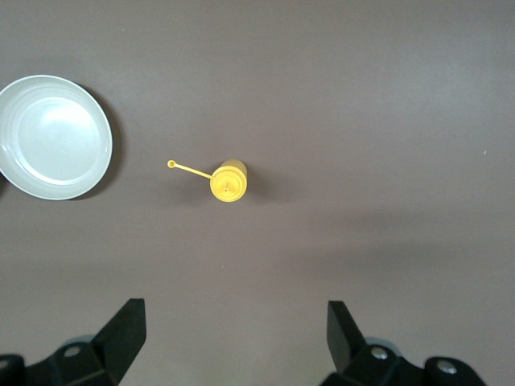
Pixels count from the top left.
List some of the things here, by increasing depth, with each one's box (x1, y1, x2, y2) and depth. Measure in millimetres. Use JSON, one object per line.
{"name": "yellow plastic bottle", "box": [167, 158, 247, 202], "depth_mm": 391}
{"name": "white plate", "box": [0, 76, 113, 200], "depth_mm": 515}

